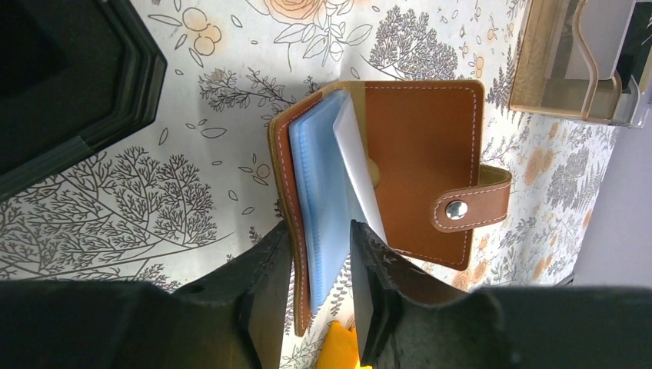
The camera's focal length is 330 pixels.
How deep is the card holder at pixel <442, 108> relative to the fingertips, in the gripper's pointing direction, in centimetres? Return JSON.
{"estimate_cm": 5.1}
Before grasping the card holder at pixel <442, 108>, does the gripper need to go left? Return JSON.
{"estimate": false}
